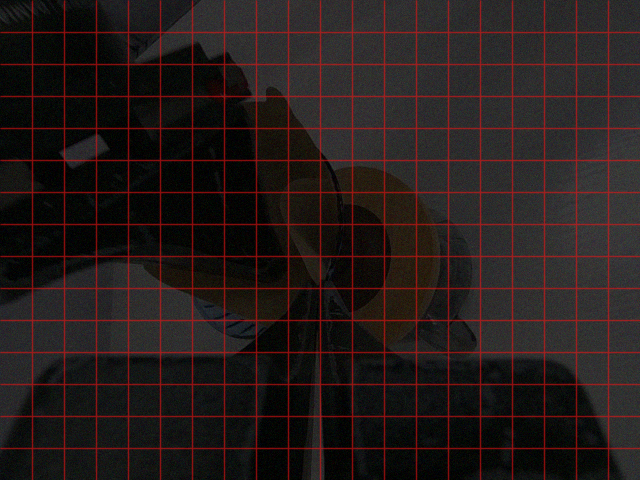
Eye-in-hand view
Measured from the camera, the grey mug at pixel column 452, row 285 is 27.4 cm away.
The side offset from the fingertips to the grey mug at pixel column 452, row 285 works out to 9.3 cm to the right.
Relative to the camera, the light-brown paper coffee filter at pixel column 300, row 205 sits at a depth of 16.8 cm.
